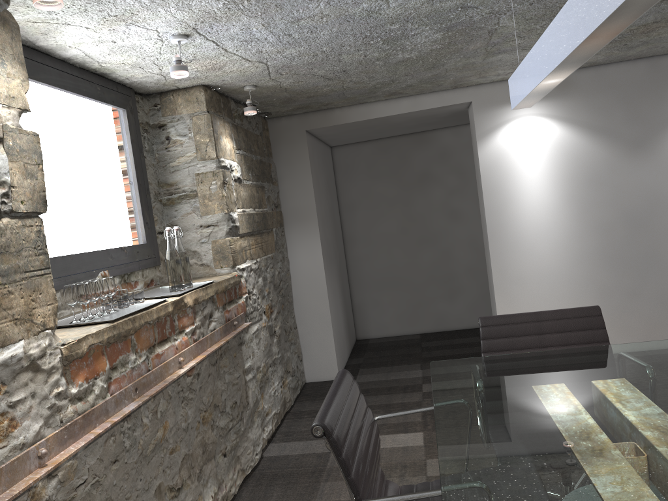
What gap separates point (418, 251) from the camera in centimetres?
586

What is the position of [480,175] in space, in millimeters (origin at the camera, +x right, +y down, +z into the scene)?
(1118, -575, 4415)

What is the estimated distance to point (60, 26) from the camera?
213cm

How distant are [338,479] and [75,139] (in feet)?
6.75

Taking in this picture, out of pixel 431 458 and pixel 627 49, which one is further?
pixel 627 49

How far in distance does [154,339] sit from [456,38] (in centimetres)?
212

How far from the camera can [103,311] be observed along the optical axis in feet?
7.27

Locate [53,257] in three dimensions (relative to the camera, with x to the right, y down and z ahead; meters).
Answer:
(-1.10, 0.03, 2.28)

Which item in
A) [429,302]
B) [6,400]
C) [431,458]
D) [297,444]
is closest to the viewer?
[6,400]

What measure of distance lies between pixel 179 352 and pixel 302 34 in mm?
1495

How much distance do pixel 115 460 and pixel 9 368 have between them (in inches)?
22.6

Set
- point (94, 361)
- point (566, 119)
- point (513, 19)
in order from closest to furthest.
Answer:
1. point (94, 361)
2. point (513, 19)
3. point (566, 119)

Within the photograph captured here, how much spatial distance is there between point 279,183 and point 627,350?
3080 mm

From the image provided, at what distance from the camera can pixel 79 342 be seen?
5.68 feet

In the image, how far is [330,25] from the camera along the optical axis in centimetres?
253

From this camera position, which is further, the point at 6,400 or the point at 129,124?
the point at 129,124

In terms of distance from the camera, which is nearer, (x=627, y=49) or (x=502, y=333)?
(x=502, y=333)

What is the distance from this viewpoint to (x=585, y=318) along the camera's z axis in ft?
7.45

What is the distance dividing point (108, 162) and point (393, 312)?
146 inches

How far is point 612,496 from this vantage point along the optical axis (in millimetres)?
1142

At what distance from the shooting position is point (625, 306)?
4.33m

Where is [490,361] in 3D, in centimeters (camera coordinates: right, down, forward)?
(59, 41, 217)

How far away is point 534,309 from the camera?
442 centimetres
